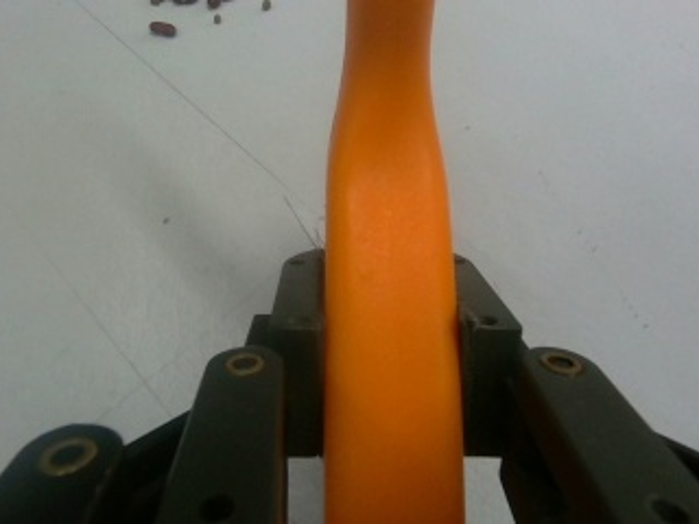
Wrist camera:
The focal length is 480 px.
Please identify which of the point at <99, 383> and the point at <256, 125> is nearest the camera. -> The point at <99, 383> is closest.
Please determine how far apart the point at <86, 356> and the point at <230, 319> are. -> The distance is about 0.053 meters.
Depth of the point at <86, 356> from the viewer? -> Roughly 0.168 meters from the viewpoint.
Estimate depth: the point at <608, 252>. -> The point at <608, 252> sits about 0.198 meters away.
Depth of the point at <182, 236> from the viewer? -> It's about 0.192 meters away.
